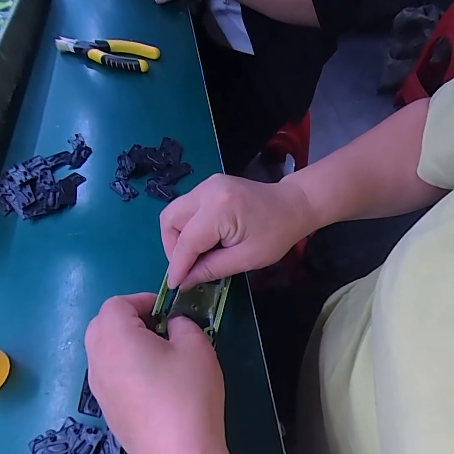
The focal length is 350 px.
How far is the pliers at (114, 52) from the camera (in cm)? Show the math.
Opposite edges: (55, 44), (159, 59)
Real span across the line of sight ≈ 16.8 cm
Span in the image = sqrt((159 - 55)^2 + (59 - 44)^2) = 105 px
Distance from the camera = focal length * real span / span in the image = 350 * 16.8 / 105 = 56.0 cm
